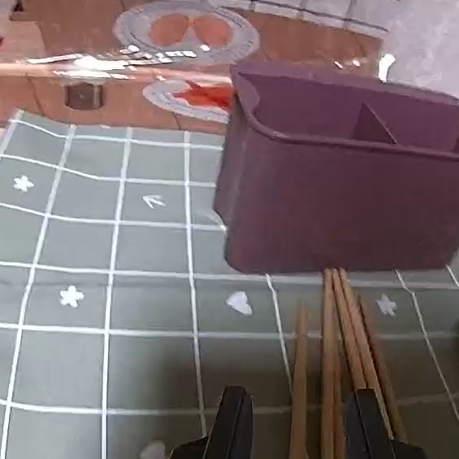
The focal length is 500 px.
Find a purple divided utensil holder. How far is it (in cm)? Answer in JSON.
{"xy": [340, 170], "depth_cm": 27.6}
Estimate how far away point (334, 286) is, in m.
0.32
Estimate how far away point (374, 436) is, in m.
0.09
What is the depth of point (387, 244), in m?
0.34
